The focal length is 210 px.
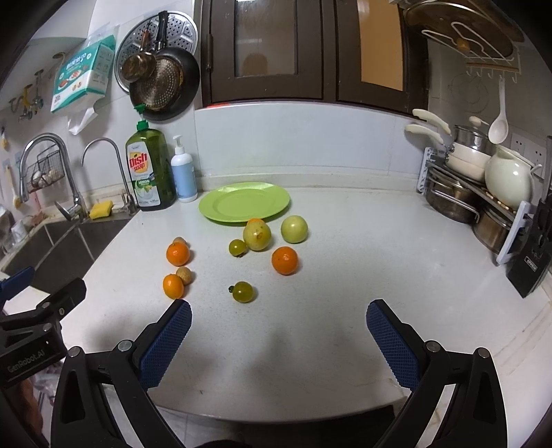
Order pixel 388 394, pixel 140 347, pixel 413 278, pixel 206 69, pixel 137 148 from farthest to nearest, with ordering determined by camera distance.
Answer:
pixel 206 69 > pixel 137 148 > pixel 413 278 > pixel 388 394 > pixel 140 347

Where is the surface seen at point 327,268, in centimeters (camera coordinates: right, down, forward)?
(7.8, 5.1, 33.3)

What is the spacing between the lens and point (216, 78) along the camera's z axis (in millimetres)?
490

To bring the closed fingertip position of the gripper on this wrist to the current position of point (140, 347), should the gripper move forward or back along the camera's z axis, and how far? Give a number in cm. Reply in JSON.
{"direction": "back", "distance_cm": 6.6}

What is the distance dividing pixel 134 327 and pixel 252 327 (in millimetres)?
170

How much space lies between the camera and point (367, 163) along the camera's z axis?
59.3 cm

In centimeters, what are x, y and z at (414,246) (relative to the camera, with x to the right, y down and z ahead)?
(27.9, 1.9, 37.5)

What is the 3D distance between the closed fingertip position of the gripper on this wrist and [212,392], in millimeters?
151

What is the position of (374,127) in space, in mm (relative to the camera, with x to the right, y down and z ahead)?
(284, -324, 527)

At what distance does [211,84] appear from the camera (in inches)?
19.64

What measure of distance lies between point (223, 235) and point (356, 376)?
33.9 cm

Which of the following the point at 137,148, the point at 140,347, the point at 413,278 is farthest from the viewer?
the point at 137,148

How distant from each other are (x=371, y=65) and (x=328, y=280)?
670mm

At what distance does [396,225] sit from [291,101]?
45.7 cm

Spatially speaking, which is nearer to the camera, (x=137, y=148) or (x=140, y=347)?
(x=140, y=347)

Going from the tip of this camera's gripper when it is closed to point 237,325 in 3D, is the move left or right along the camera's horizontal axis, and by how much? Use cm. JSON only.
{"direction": "left", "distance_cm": 5.3}

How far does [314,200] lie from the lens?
1.794 ft

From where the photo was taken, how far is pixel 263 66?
1.605 feet

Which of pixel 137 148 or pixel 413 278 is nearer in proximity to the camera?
pixel 413 278

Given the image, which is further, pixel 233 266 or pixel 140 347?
pixel 233 266

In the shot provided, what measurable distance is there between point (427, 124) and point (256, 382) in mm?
793

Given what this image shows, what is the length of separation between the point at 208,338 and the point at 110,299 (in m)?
0.20

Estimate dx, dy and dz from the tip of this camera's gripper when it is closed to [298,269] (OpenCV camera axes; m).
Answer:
(0.030, 0.015, 0.203)

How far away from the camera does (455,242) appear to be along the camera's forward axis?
38.2 centimetres

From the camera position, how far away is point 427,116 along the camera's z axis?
1.393 ft

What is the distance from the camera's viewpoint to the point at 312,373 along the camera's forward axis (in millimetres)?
193

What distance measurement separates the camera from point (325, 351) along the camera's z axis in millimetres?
215
